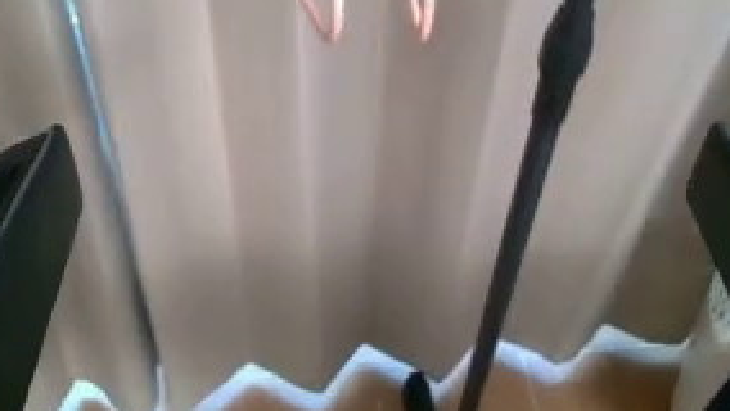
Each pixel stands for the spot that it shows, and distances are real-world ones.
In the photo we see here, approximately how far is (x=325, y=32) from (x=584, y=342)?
0.752 meters

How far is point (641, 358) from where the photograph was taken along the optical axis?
139.2cm

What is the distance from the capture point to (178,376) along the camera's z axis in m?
1.168

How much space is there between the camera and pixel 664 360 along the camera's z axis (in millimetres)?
1391

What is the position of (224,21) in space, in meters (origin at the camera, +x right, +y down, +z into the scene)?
(-0.135, -0.177, 0.798)

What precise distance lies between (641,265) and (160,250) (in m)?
0.707

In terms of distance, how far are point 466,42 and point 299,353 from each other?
56.1 cm

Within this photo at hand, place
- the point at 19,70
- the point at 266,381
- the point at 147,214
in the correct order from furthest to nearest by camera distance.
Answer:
the point at 266,381 > the point at 147,214 > the point at 19,70

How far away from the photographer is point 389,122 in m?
0.964

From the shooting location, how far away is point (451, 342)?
1241 millimetres

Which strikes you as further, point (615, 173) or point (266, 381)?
point (266, 381)

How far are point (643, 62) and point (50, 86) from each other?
60.4cm

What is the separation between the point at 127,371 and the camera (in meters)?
1.124

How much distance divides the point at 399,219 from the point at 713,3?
44.1 cm

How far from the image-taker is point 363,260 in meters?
1.133

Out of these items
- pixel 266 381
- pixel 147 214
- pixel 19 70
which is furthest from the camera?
pixel 266 381

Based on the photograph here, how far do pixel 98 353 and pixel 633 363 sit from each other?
2.732ft

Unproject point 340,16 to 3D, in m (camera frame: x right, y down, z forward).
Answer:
(-0.024, -0.176, 0.777)

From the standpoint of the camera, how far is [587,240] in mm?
1122

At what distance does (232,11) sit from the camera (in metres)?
0.785

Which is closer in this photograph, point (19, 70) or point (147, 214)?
point (19, 70)

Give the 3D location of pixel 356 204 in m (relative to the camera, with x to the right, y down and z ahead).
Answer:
(-0.013, -0.003, 1.027)
